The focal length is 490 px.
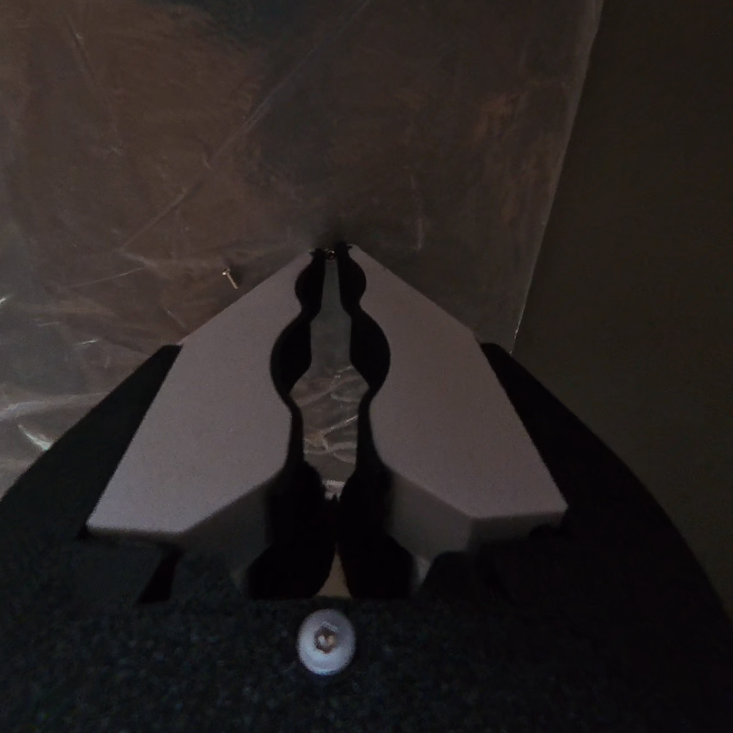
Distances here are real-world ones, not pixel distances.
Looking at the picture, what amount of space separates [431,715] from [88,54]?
0.156 meters

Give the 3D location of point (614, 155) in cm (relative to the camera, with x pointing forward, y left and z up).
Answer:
(14.8, -7.5, 6.6)

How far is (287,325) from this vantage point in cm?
10.0

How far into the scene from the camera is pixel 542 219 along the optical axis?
0.506 ft

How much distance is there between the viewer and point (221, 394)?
8.4 cm

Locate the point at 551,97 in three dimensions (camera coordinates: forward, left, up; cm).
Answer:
(13.8, -5.4, 8.0)

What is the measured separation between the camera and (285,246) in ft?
0.487

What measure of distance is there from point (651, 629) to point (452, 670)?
0.080ft

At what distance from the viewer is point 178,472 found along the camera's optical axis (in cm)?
7.2

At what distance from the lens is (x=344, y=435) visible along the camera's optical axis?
7.14 inches

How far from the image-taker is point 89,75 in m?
0.120

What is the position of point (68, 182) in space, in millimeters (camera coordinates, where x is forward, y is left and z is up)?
(132, 87, 54)

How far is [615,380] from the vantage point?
0.185 m

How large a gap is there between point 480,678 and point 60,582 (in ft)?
0.156

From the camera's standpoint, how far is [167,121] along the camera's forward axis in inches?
5.03

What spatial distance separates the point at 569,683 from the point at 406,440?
35 mm
